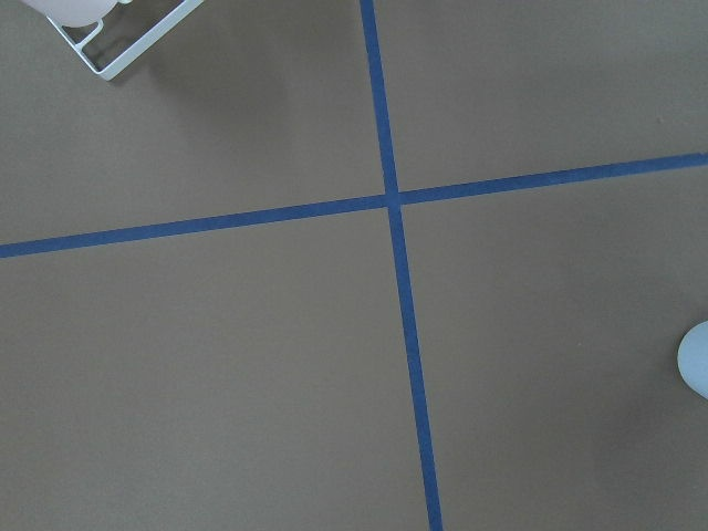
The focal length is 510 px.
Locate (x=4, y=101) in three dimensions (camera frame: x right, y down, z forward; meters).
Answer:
(-0.270, -0.129, 0.394)

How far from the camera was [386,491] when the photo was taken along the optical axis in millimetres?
392

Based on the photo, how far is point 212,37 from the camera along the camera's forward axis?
0.390 metres

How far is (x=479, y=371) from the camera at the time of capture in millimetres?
389

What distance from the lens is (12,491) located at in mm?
398

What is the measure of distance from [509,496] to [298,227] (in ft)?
0.852

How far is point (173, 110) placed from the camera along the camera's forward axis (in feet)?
1.284

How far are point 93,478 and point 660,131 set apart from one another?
0.506 m

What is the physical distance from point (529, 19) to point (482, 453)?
0.329 meters

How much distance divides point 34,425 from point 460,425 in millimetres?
329

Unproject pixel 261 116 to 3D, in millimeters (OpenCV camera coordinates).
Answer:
(-70, -115, 390)

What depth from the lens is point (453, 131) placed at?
387 mm

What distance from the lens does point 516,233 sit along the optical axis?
387mm

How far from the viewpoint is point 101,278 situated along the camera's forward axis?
1.294 feet

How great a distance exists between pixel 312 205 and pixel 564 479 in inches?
11.12

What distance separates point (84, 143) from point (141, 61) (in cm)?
7.6

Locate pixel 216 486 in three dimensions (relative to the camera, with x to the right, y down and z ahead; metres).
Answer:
(-0.106, 0.167, 0.395)

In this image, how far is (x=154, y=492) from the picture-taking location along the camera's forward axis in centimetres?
39.6
